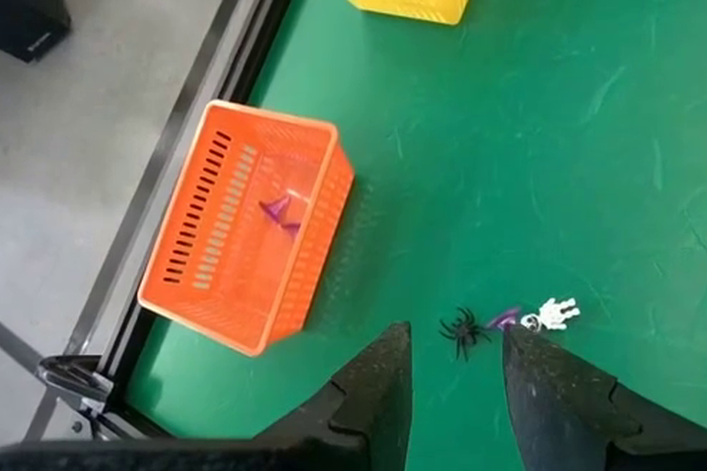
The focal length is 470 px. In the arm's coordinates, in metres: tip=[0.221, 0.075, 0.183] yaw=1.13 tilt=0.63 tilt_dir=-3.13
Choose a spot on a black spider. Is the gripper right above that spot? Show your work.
Black spider: pixel (464, 329)
Going straight down, the gripper lands at: (528, 353)
Error right in the image ≈ -0.039 m
Error up in the image ≈ 0.016 m
Image right, in the arm's axes = (cos(yaw), sin(yaw)) = (cos(1.13), sin(1.13)) = (0.427, 0.904)
Image up, in the arm's axes = (-sin(yaw), cos(yaw)) = (-0.904, 0.427)
Move = error right × image right + error up × image up = -0.039 × (0.427, 0.904) + 0.016 × (-0.904, 0.427) = (-0.031, -0.028) m
New position = tip + move = (0.221, 0.075) + (-0.031, -0.028) = (0.190, 0.047) m
Distance to move = √((-0.031)² + (-0.028)²) = 0.042 m
Lined up (within 0.02 m)? 0.042 ≥ 0.02, so no
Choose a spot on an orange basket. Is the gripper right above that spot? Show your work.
Orange basket: pixel (261, 193)
Going straight down, the gripper lands at: (528, 353)
Error right in the image ≈ -0.198 m
Error up in the image ≈ 0.124 m
Image right, in the arm's axes = (cos(yaw), sin(yaw)) = (cos(1.13), sin(1.13)) = (0.427, 0.904)
Image up, in the arm's axes = (-sin(yaw), cos(yaw)) = (-0.904, 0.427)
Move = error right × image right + error up × image up = -0.198 × (0.427, 0.904) + 0.124 × (-0.904, 0.427) = (-0.197, -0.126) m
New position = tip + move = (0.221, 0.075) + (-0.197, -0.126) = (0.024, -0.051) m
Distance to move = √((-0.197)² + (-0.126)²) = 0.234 m
Lined up (within 0.02 m)? 0.234 ≥ 0.02, so no
